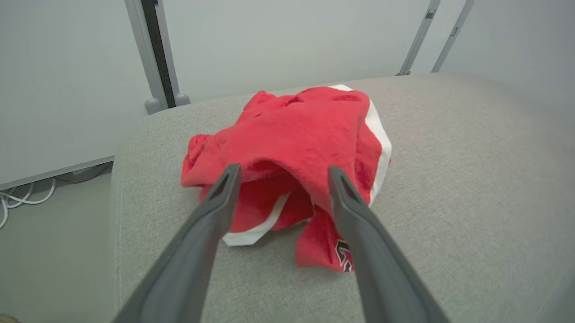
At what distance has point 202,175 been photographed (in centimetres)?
16.2

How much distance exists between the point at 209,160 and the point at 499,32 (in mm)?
1098

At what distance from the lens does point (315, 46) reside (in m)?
0.770

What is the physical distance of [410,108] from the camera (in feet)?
1.427

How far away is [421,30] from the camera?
965mm

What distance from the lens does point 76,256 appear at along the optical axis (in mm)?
515

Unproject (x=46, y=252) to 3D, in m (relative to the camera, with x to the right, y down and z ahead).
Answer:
(-0.599, 0.232, 0.510)

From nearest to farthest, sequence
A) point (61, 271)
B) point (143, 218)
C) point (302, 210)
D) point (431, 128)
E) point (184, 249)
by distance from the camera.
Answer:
point (184, 249) → point (302, 210) → point (143, 218) → point (431, 128) → point (61, 271)

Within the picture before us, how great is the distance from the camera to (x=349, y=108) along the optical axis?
0.517 ft

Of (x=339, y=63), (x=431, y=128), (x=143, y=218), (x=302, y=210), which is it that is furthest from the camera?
(x=339, y=63)

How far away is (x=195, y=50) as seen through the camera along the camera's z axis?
59.7 cm

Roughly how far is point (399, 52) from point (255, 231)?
1138 millimetres

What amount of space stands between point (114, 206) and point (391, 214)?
33.0cm

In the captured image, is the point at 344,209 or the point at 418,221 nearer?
the point at 344,209

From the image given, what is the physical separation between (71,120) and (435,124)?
84.6 cm

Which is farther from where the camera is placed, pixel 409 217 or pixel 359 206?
pixel 409 217

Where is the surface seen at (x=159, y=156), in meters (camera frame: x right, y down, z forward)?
(-0.172, -0.005, 0.296)

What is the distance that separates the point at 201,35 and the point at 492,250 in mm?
719

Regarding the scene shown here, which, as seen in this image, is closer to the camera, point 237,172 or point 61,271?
point 237,172

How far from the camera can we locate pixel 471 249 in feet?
0.747

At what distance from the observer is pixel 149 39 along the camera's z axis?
0.532m

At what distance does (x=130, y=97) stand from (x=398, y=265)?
725 millimetres

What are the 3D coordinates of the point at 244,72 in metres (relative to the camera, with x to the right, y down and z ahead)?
(-0.133, -0.286, 0.709)
